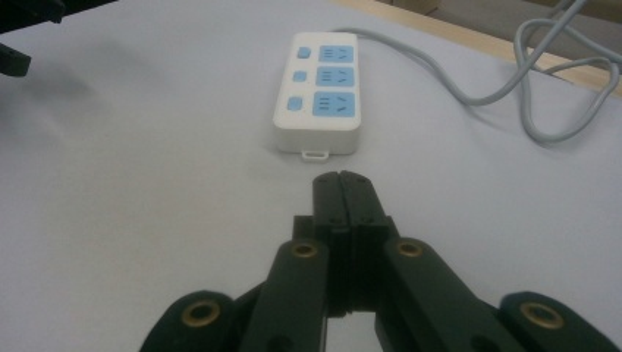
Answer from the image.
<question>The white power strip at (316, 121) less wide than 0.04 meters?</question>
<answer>No.</answer>
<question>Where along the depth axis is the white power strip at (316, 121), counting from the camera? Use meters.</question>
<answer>I'd say 0.256 meters.</answer>
